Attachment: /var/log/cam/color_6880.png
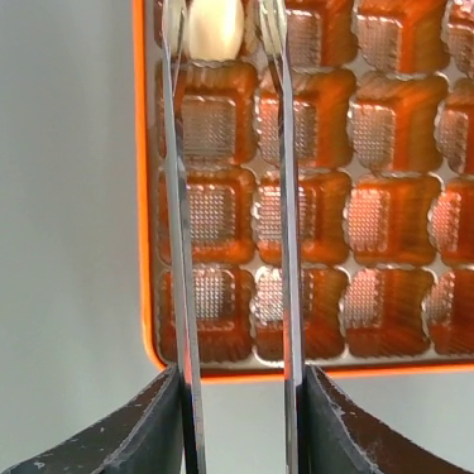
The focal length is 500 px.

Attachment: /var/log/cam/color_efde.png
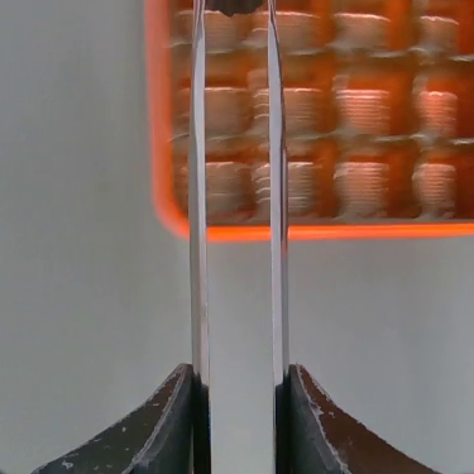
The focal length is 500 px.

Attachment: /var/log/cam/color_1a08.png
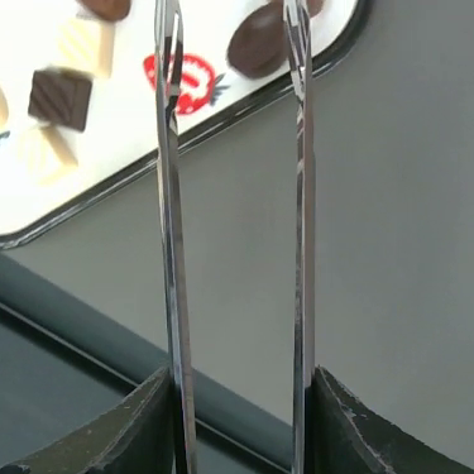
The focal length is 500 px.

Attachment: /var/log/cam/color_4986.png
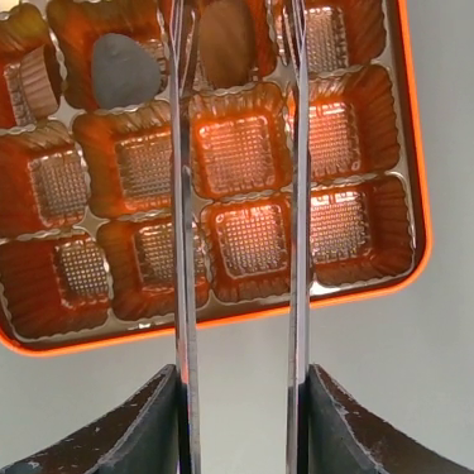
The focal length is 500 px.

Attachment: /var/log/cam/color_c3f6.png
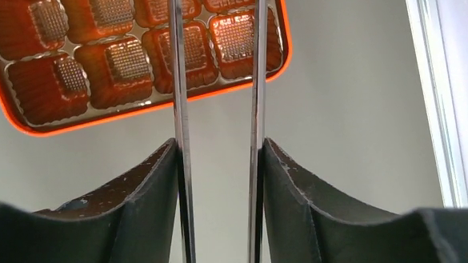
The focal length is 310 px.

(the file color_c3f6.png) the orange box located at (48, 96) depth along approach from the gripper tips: 6.8 centimeters.
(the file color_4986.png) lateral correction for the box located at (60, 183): 9.1 centimeters to the left.
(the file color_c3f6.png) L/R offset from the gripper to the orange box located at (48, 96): 12.6 centimeters to the left.
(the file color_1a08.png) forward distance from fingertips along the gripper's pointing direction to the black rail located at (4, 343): 10.0 centimeters.
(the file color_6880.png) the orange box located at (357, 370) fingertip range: 9.3 centimeters.
